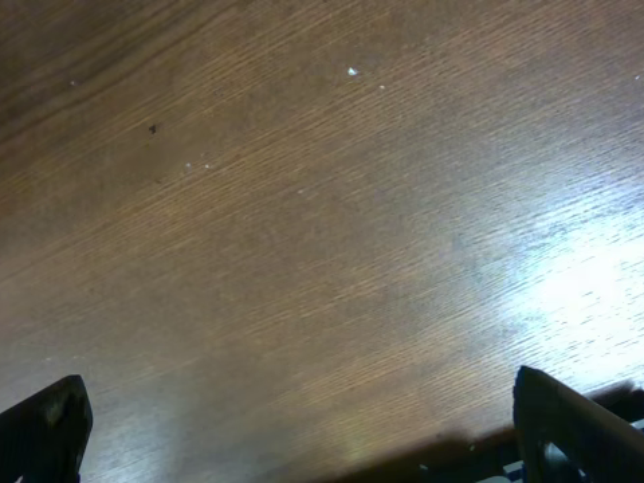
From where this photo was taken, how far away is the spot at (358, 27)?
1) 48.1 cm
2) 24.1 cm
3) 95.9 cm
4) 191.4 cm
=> 2) 24.1 cm
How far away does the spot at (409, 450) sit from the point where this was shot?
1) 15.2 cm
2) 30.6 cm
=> 2) 30.6 cm
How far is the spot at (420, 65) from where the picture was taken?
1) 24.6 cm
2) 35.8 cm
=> 1) 24.6 cm
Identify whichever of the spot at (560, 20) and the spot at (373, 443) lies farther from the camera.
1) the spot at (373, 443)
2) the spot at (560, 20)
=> 1) the spot at (373, 443)
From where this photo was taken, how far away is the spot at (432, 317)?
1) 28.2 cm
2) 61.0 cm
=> 1) 28.2 cm
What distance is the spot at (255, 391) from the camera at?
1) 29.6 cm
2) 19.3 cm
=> 1) 29.6 cm
